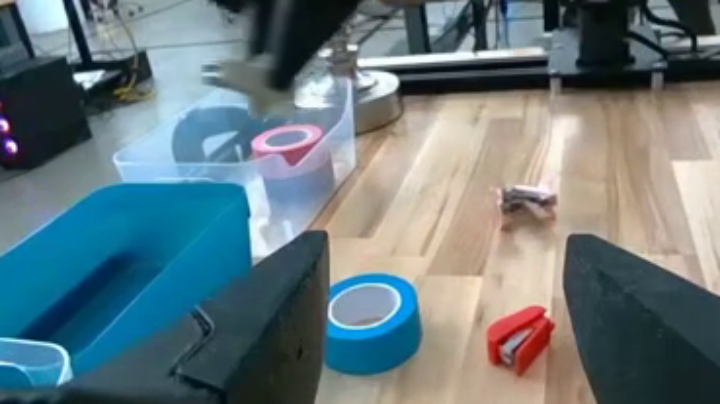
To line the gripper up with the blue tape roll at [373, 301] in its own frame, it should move 23 millimeters left and 151 millimeters down.
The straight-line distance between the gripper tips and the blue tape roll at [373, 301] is 278 millimeters.
